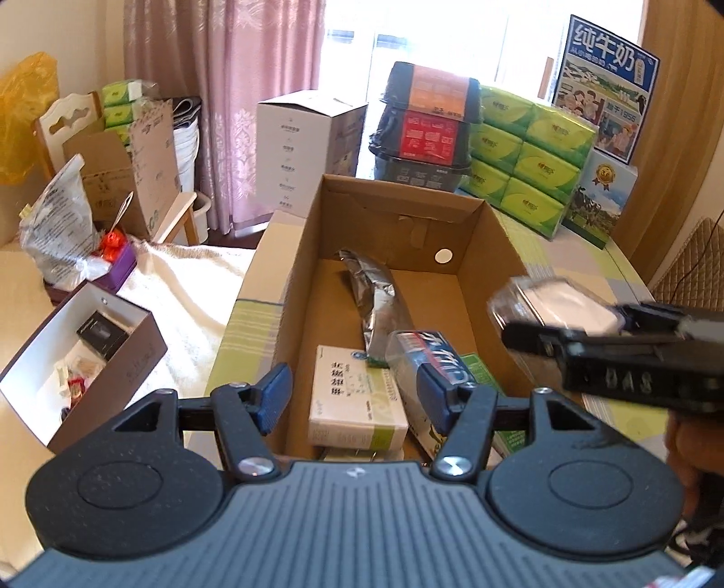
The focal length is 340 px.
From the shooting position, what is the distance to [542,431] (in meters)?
0.067

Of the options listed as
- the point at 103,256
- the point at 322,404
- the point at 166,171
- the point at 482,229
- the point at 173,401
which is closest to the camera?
the point at 173,401

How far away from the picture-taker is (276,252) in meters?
0.471

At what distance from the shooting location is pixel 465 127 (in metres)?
0.554

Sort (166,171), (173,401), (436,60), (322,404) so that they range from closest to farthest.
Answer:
(173,401), (322,404), (166,171), (436,60)

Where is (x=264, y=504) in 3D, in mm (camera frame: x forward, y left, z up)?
(49, 16, -38)

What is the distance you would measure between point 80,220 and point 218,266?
0.463 meters

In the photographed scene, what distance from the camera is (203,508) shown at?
45 millimetres

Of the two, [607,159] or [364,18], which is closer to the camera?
[607,159]

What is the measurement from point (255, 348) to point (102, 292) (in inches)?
20.50

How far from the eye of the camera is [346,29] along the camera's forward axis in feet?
4.058

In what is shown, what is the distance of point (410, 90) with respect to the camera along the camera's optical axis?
0.511m

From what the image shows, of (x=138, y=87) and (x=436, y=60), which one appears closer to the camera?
(x=138, y=87)

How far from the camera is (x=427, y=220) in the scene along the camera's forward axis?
42.3 cm

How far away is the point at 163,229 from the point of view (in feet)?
3.392

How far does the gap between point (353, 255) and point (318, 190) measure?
0.292 ft

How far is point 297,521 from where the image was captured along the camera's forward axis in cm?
4.5

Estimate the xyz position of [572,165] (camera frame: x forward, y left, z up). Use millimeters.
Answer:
(514, -408, 231)

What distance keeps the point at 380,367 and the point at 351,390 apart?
0.048m

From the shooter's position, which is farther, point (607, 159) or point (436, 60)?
point (436, 60)

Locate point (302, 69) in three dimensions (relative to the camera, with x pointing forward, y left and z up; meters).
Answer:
(1.254, 0.237, 0.962)

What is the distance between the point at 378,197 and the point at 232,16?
4.306ft

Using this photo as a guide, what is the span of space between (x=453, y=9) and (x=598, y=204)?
1.337m
